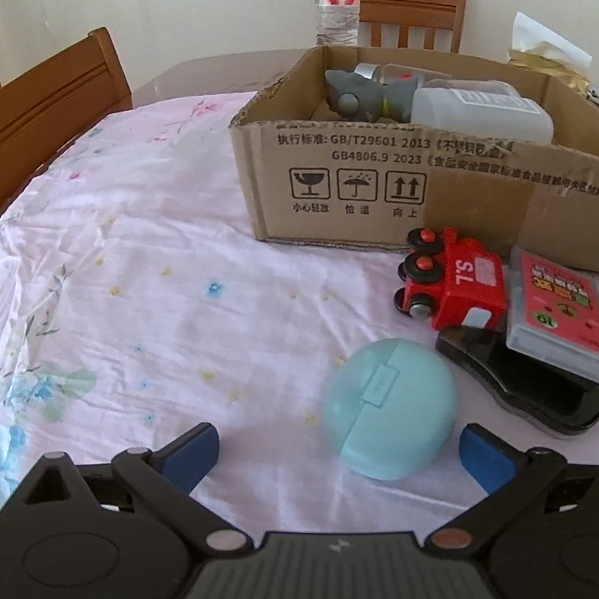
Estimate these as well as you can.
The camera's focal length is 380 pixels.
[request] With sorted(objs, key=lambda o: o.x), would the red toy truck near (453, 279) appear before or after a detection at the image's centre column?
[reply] After
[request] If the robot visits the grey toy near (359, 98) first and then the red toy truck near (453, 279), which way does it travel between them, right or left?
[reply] Right
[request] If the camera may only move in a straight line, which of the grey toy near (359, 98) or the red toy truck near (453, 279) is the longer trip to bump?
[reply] The grey toy
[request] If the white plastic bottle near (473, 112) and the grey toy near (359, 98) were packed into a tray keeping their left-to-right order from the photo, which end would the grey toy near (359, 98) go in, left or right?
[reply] Left
